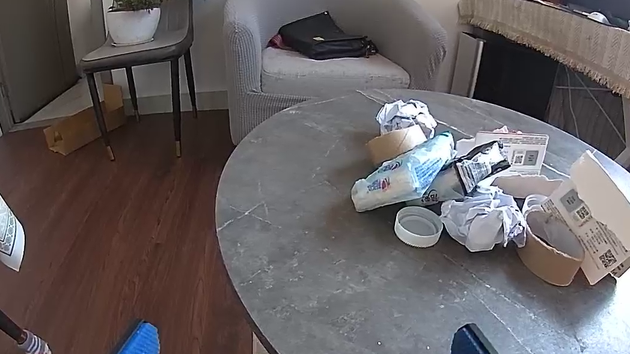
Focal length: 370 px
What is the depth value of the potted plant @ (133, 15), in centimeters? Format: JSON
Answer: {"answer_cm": 109.5}
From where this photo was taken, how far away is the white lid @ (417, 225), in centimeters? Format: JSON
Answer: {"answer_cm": 23.5}
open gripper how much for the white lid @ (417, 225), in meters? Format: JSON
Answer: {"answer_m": 0.031}
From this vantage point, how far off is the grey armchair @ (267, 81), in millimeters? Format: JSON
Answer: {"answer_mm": 1052}
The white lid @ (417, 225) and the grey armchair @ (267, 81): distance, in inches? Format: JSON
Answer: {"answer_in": 36.9}
